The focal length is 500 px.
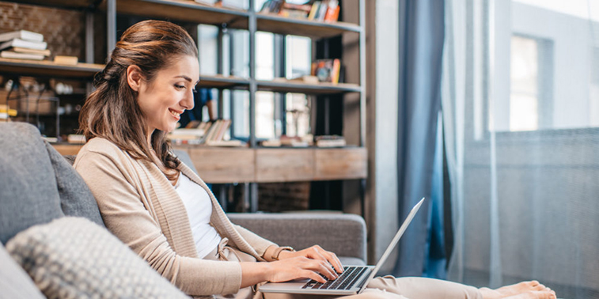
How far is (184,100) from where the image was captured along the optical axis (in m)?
1.39

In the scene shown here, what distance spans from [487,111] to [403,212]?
77cm

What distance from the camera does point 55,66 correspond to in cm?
243

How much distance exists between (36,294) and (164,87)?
836 millimetres

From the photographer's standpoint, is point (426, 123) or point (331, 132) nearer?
point (426, 123)

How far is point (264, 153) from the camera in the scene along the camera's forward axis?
9.42 ft

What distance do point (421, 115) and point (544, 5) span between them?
2.86 ft

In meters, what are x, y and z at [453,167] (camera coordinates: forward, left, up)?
(2.93, -0.90, -0.10)

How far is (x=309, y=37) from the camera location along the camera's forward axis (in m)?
3.52

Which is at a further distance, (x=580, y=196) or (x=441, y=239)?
(x=441, y=239)

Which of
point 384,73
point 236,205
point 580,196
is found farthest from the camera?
point 236,205

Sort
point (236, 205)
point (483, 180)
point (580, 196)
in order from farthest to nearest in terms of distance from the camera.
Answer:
point (236, 205)
point (483, 180)
point (580, 196)

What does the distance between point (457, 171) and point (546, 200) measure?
52 cm

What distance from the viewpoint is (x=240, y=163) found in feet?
9.17

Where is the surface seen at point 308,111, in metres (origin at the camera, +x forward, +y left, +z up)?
(3.96, -0.07, 0.30)

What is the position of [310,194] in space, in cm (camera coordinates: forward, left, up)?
(373, -8, -34)

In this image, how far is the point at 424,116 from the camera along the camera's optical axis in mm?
3010

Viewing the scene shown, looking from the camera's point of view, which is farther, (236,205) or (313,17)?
(236,205)

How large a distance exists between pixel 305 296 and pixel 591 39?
199 centimetres

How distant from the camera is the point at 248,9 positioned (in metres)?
2.89

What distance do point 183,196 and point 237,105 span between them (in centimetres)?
415

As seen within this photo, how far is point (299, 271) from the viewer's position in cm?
116

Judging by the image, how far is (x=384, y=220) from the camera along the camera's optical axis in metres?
3.32
